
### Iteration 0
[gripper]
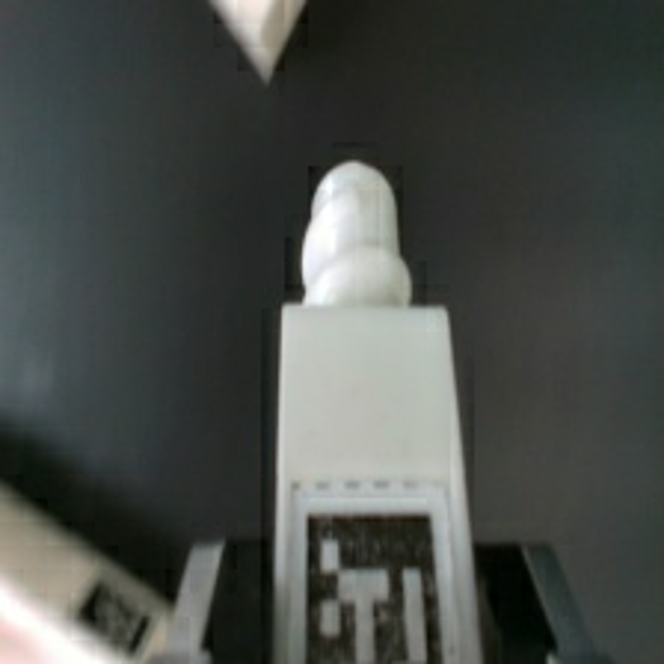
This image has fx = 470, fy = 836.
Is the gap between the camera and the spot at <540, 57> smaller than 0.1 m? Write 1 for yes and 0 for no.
0

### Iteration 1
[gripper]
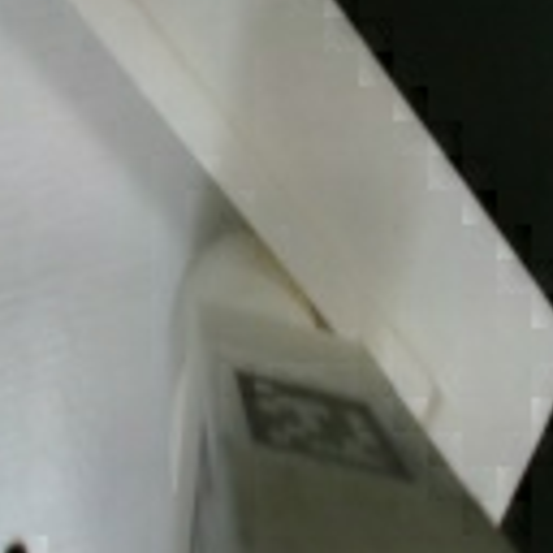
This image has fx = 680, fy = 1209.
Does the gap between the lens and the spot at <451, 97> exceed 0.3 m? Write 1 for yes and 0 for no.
0
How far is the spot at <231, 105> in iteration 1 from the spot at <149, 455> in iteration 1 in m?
0.059
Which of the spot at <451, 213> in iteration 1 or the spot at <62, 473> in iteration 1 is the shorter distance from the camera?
spot at <451, 213> in iteration 1
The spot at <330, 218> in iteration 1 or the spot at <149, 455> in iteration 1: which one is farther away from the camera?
spot at <149, 455> in iteration 1
